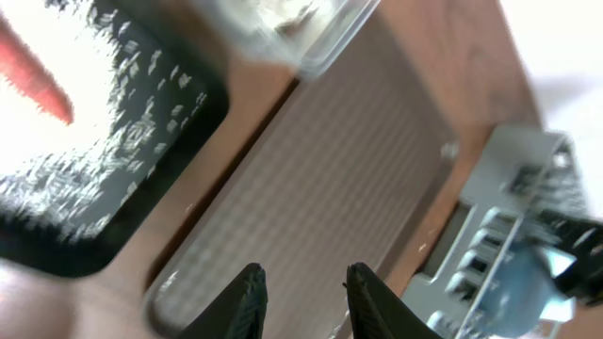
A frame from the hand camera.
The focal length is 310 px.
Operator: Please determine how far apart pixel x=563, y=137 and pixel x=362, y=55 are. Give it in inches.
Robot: 15.0 inches
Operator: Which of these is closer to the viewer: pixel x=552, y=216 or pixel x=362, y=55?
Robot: Pixel x=362, y=55
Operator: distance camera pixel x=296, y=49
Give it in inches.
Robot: 8.4 inches
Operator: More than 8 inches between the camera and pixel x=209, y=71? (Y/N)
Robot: Y
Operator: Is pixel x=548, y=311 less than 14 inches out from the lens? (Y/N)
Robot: N
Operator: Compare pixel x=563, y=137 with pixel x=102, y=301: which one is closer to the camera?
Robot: Pixel x=102, y=301
